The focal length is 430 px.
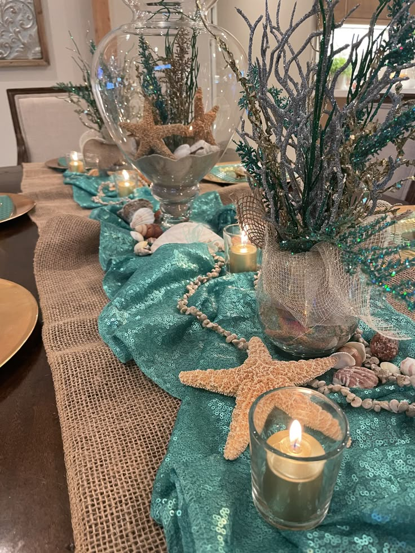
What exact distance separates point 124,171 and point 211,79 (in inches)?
16.7

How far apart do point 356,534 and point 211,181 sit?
1190 mm

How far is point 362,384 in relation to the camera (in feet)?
1.61

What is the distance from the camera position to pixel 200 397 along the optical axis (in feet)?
1.61

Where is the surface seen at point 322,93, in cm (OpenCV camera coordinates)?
(12, -19, 43)

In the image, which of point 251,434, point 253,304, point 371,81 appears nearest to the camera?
point 251,434

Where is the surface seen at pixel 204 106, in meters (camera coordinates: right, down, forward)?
(-0.01, -0.38, 0.94)

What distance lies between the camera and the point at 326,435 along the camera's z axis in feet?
1.24

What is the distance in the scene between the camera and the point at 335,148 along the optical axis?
44 cm

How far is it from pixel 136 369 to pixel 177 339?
0.08 meters

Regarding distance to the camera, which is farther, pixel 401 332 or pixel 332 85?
pixel 401 332

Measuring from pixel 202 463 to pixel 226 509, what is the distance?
0.17ft

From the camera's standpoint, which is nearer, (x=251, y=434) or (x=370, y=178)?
(x=251, y=434)

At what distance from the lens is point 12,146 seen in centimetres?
314

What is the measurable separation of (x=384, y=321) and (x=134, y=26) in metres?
0.80

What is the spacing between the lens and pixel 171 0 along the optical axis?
2.95 ft

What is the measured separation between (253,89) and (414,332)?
388 millimetres

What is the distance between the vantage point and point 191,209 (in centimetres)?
106

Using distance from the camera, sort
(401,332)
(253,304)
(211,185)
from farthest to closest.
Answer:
(211,185)
(253,304)
(401,332)

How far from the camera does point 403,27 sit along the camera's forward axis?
1.22ft

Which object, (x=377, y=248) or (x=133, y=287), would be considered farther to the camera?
(x=133, y=287)

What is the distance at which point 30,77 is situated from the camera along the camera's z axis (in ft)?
9.68

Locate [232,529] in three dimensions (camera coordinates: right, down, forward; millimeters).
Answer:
(20, 204, 344)
